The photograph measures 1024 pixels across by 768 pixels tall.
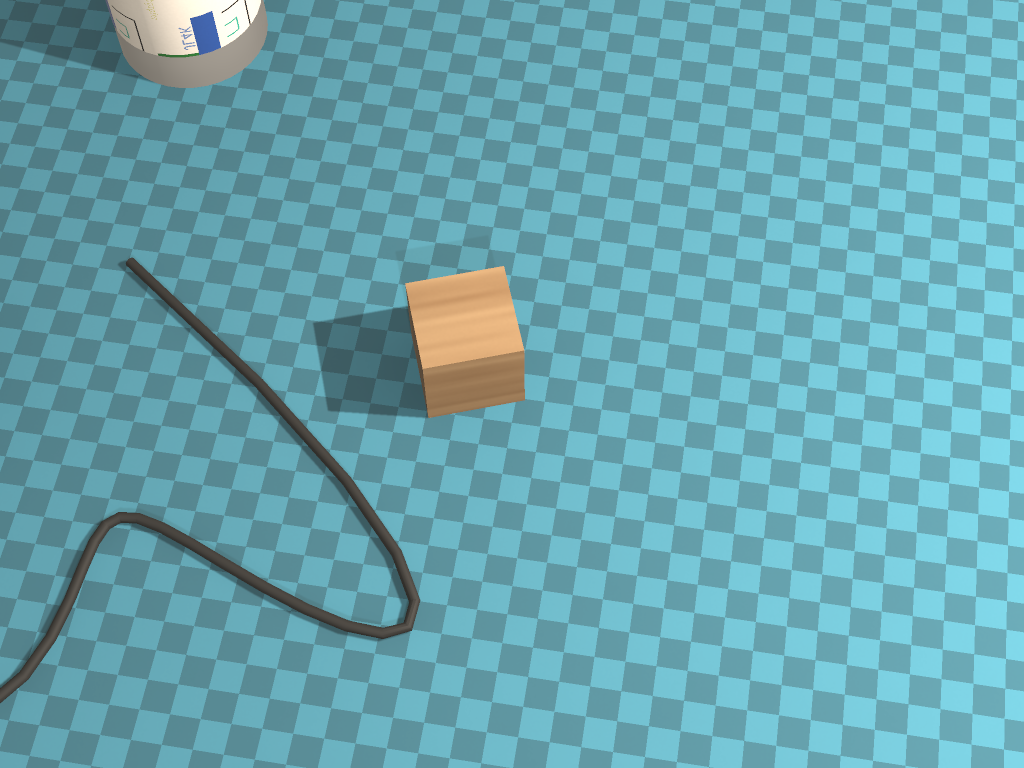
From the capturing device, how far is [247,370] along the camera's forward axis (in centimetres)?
48.3

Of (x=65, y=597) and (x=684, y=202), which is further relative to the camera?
(x=684, y=202)

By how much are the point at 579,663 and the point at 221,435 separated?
4.81 inches

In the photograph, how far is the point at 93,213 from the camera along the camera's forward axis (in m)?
0.52

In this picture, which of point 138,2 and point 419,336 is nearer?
point 419,336

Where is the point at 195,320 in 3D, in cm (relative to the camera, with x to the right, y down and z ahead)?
(-9.3, -1.9, 49.1)

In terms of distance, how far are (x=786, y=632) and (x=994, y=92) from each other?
200 mm

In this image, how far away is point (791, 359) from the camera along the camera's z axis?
1.594ft

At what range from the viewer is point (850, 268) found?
501 mm

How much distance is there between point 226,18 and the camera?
0.52 metres

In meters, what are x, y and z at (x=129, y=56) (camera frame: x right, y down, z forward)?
(-0.124, -0.106, 0.538)

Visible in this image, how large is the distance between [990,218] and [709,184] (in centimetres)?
8.6

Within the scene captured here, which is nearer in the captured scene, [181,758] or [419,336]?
[181,758]

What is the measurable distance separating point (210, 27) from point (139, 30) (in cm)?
2.2

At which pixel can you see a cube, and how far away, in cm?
[466,341], 45.7 cm

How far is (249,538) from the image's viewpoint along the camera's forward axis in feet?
1.51

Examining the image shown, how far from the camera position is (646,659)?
1.448 feet

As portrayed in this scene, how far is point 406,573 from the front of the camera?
1.479 ft
